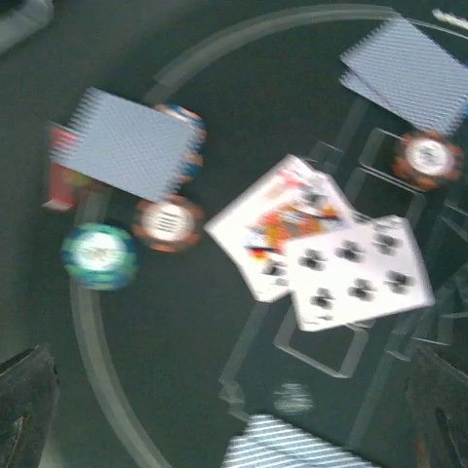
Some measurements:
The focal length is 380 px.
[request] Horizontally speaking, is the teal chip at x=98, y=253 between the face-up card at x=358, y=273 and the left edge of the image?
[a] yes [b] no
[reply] [a]
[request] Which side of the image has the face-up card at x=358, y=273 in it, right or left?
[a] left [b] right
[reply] [b]
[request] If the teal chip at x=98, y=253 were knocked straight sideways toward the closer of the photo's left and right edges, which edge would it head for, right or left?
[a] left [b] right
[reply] [a]
